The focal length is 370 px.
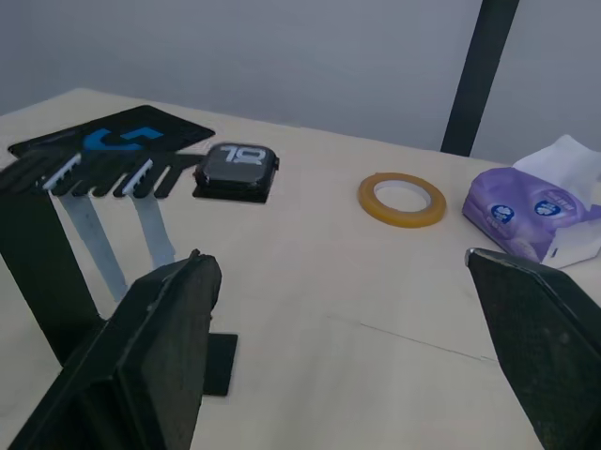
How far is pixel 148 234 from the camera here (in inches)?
7.39

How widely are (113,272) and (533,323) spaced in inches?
8.59

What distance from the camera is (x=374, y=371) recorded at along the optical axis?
0.298m

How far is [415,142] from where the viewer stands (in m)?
0.759

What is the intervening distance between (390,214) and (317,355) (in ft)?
0.696

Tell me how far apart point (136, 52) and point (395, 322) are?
83.6cm

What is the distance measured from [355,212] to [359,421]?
10.23 inches

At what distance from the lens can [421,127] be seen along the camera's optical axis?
0.740 meters

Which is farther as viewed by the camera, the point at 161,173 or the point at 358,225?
the point at 358,225

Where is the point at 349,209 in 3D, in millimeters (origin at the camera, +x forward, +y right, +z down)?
(478, 63, -18)

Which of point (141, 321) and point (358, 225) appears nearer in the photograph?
point (141, 321)

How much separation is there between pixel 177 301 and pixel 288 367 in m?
0.249

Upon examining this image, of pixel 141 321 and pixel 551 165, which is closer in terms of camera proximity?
pixel 141 321

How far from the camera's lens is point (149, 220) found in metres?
0.183

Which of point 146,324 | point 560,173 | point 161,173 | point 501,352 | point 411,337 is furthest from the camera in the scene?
point 560,173

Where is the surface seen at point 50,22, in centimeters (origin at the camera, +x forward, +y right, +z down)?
(87.6, -58.8, -47.3)

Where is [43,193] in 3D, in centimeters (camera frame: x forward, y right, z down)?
(17.4, -12.0, -1.4)

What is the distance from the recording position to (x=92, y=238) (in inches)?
7.89

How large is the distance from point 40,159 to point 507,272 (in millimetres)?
208

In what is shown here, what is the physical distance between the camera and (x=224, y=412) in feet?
0.878

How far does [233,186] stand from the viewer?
17.3 centimetres

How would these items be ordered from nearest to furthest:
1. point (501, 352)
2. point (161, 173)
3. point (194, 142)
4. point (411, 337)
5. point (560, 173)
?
point (501, 352), point (161, 173), point (411, 337), point (560, 173), point (194, 142)

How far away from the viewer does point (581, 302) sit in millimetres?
68
